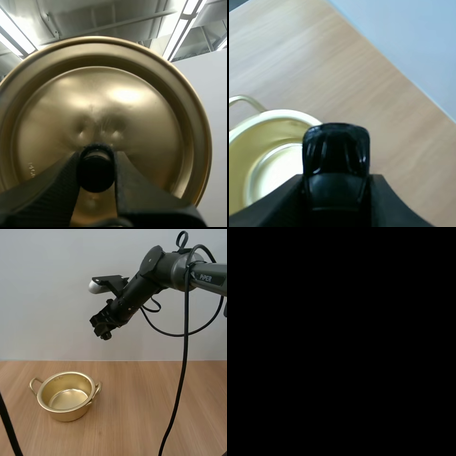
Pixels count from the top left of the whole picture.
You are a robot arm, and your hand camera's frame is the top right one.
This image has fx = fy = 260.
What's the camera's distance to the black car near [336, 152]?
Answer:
10.0 centimeters
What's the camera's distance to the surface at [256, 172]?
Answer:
36.4 centimeters
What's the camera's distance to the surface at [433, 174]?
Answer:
32.5 centimeters
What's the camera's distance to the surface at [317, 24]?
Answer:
46.4 centimeters
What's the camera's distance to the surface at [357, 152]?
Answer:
10.0 centimeters
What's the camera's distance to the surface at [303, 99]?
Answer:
40.5 centimeters
